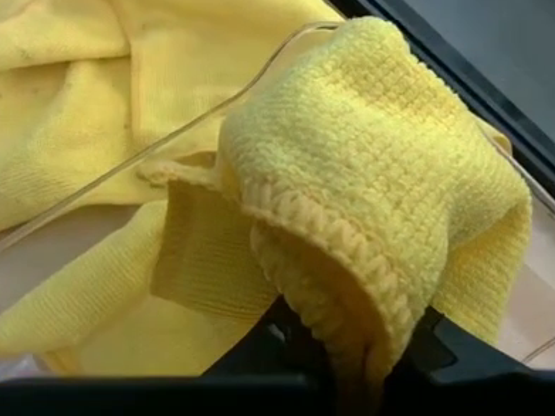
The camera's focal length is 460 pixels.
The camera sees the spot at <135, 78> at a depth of 29.2 cm.
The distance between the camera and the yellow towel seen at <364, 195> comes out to 7.8 cm.
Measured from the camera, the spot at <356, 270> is 7.3 cm away.
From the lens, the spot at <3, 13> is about 28.6 cm away.
